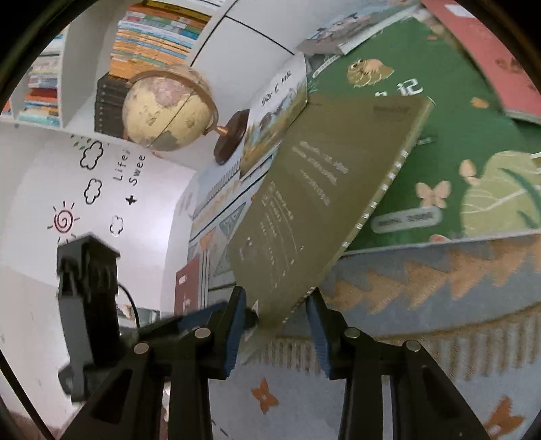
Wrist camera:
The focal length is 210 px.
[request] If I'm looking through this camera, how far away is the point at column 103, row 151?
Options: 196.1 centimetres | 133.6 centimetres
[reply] 133.6 centimetres
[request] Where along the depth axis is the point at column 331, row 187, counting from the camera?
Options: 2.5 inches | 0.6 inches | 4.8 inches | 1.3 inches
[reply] 4.8 inches
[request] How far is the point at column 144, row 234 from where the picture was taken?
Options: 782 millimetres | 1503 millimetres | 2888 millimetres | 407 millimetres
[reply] 1503 millimetres
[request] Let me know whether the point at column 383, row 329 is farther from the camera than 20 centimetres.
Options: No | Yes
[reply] No
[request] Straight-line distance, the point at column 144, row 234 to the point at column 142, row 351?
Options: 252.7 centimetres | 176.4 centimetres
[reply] 176.4 centimetres
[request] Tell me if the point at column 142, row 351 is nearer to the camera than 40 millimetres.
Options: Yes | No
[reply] No
